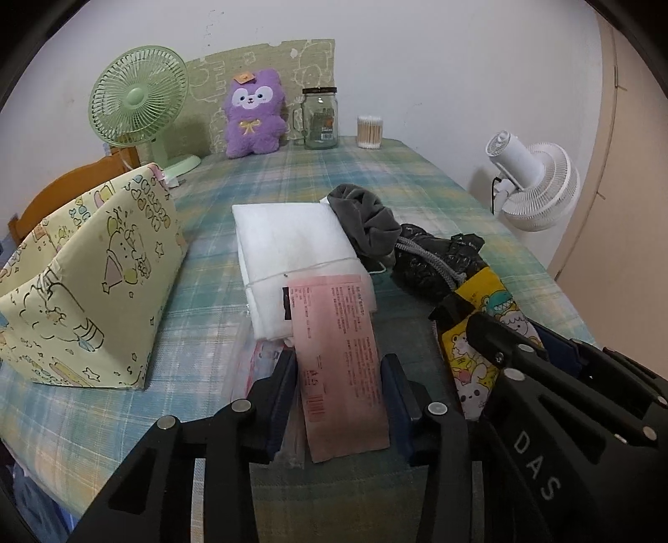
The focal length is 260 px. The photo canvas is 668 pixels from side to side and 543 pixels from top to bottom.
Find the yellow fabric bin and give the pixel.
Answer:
(79, 293)

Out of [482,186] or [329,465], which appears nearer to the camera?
[329,465]

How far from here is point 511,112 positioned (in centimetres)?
51.0

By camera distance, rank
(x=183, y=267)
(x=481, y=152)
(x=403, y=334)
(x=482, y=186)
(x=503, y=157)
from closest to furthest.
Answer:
(x=403, y=334) → (x=183, y=267) → (x=503, y=157) → (x=481, y=152) → (x=482, y=186)

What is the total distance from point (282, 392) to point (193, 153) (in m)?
0.708

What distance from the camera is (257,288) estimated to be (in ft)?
0.428

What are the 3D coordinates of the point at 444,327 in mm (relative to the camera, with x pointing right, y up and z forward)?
(62, -20, 137)

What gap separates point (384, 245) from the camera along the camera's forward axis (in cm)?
16.7

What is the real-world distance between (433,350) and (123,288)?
0.649 ft

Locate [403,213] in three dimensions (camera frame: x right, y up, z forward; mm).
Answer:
(74, 88, 271)

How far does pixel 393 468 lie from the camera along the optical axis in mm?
101

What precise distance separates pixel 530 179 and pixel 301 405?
0.719m

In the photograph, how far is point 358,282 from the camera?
0.137 m

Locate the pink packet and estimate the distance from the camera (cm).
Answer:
[338, 355], 12.0 cm

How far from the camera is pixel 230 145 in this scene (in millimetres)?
462

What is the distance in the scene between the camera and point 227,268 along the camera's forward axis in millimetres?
207

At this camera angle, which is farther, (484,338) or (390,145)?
(390,145)

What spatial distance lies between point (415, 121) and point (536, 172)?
0.352m

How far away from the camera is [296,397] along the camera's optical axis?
0.115 metres
